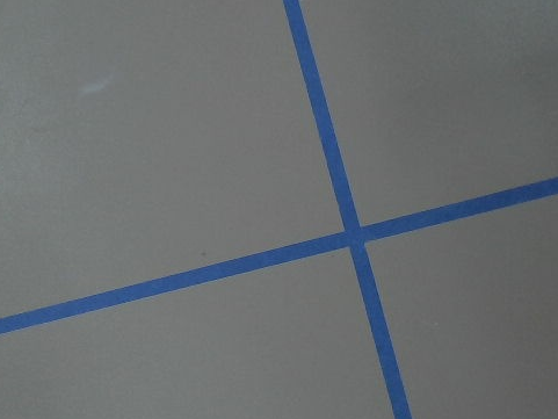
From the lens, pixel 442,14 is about 36 centimeters away.
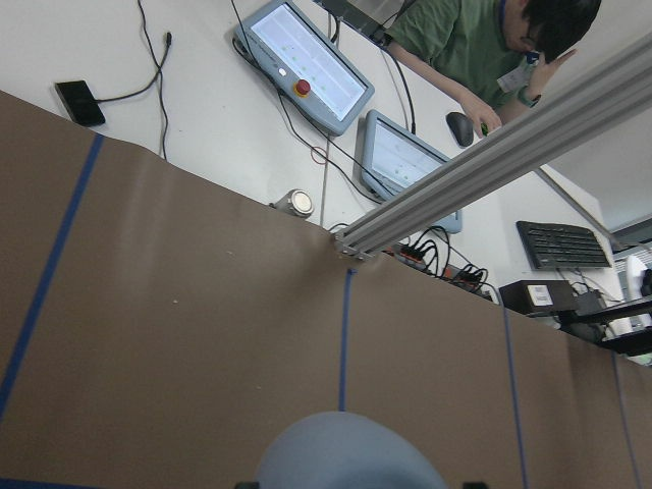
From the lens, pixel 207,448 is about 54 centimeters away.
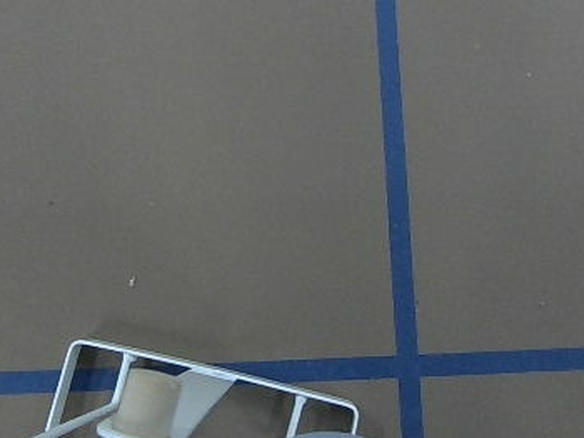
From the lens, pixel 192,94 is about 38 centimeters away.
